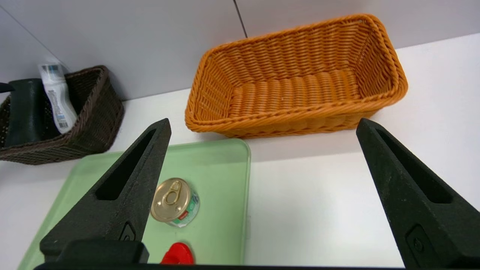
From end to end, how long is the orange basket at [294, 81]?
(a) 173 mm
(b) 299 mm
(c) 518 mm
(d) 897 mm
b
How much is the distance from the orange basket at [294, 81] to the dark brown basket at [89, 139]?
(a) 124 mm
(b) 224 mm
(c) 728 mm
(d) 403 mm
d
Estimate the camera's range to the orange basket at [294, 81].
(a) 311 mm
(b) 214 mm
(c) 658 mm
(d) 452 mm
d
